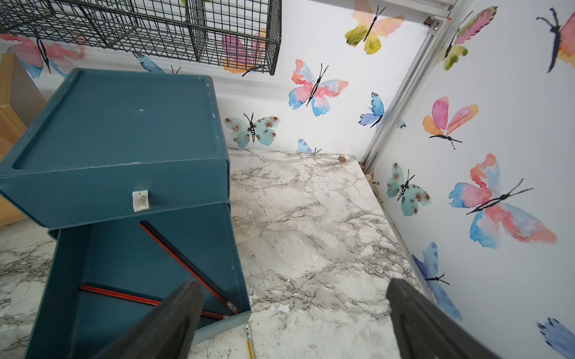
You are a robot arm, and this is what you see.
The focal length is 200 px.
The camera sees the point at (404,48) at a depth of 468 mm.
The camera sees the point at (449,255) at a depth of 422 mm.
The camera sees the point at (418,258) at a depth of 496 mm.
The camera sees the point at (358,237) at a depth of 461 mm.
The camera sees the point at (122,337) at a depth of 63 mm.
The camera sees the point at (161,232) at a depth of 298 mm.
